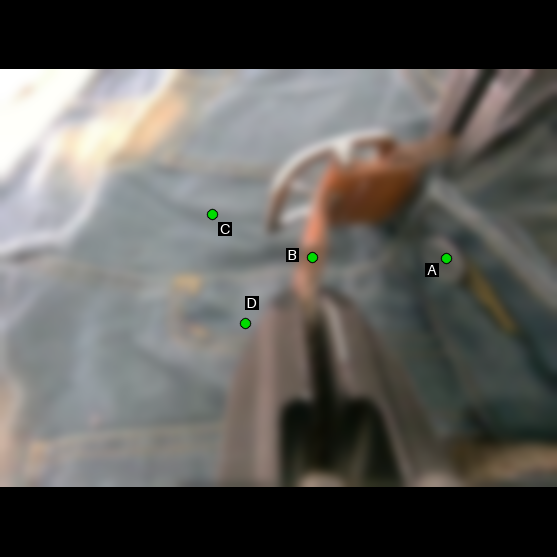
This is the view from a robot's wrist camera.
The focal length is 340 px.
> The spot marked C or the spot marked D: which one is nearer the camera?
The spot marked D.
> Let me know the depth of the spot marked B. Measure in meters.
0.091 metres.
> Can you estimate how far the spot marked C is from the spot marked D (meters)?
0.078 metres.
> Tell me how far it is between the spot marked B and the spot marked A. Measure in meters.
0.049 metres.
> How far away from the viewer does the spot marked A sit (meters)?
0.110 metres.
